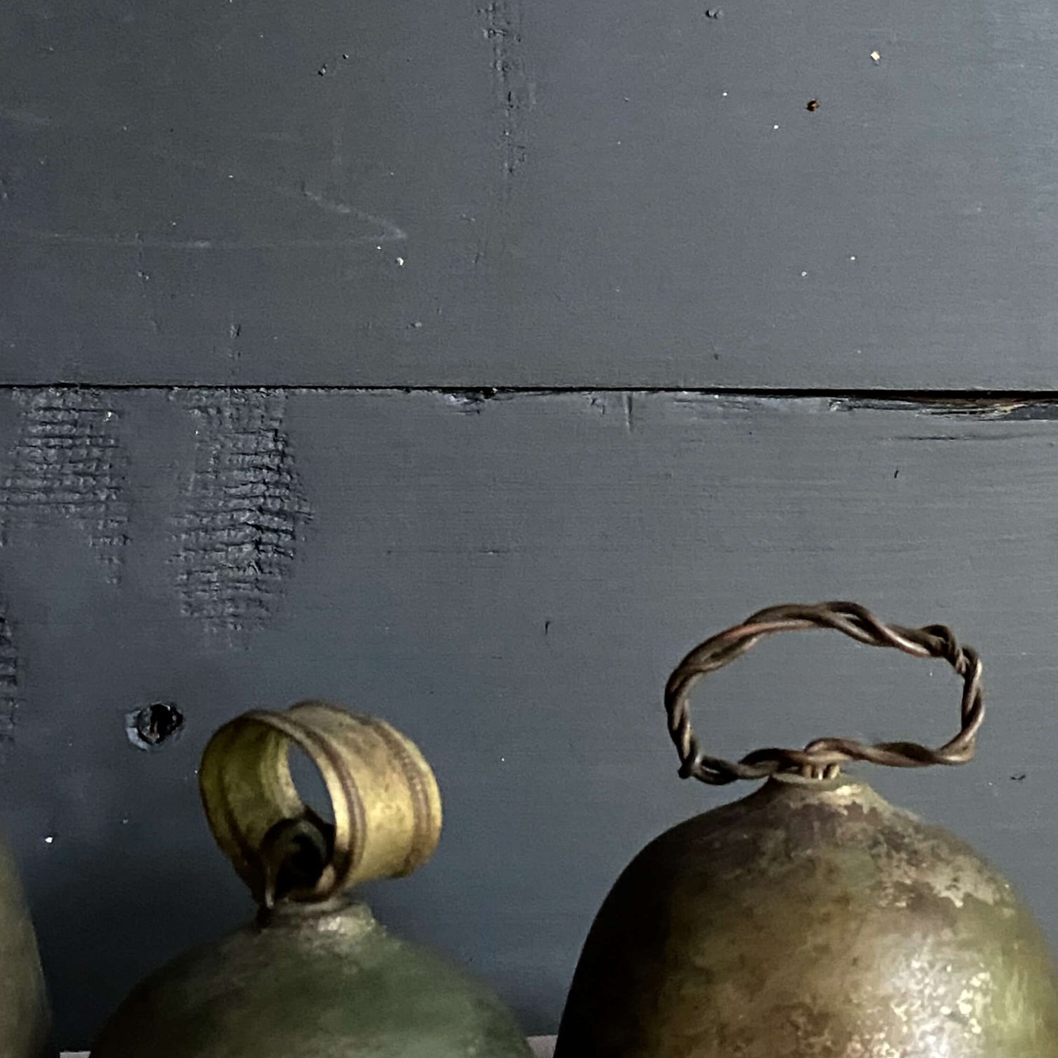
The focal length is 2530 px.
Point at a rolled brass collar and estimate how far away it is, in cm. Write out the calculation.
Location: (296, 832)
Opposite edges: (202, 786), (440, 817)
Span in pixels = sqrt((440 - 202)**2 + (817 - 786)**2) = 240 px
True span ~ 4.2 cm
Distance = focal length * true span / span in pixels = 2530 * 4.2 / 240 = 44.3 cm
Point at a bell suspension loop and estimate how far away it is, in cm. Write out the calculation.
Location: (824, 747)
Opposite edges: (666, 710), (981, 682)
Span in pixels = sqrt((981 - 666)**2 + (710 - 682)**2) = 316 px
True span ~ 5.4 cm
Distance = focal length * true span / span in pixels = 2530 * 5.4 / 316 = 43.2 cm
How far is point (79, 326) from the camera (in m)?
0.53
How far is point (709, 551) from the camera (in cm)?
53.1
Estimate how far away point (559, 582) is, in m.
0.53
